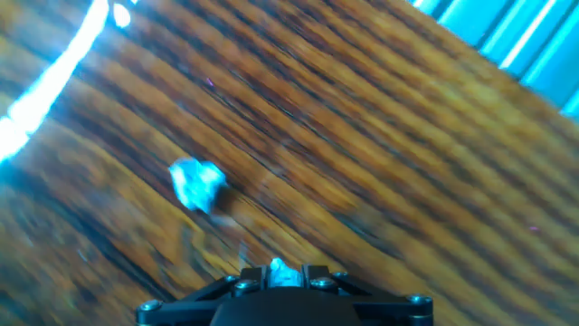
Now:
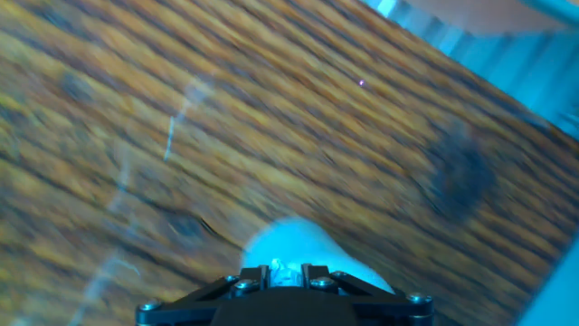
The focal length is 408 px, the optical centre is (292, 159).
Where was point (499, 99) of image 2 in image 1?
out of view
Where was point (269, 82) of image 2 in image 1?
[464, 300]
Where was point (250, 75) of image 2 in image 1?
[446, 288]
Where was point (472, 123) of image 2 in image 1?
out of view
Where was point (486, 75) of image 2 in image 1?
out of view
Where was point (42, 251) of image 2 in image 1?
out of view
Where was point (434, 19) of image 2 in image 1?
out of view
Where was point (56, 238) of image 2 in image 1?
out of view
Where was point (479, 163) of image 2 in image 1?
out of view
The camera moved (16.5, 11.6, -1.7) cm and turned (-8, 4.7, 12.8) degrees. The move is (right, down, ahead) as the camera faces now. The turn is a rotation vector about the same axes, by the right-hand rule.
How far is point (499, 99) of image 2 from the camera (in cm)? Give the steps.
Match in image 1: out of view, so can't triangulate
Depth by eye ~ 45.1 cm
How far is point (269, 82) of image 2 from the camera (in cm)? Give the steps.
Match in image 1: (464, 300)
Lens distortion: small
Without the rotation = (464, 300) rotated by (8, -4.7, -12.8) degrees = (440, 201)
Shift in x = 440 - 269 = 171 px
Pixels from centre = 440 - 292 = 148 px
Depth = (focal length * move right - pixels from centre * move ahead) / shift = (408 * 16.5 - 148 * (-1.7)) / 171 = (6732 - (-251.6)) / 171 = 6983.6 / 171 = 40.8 cm
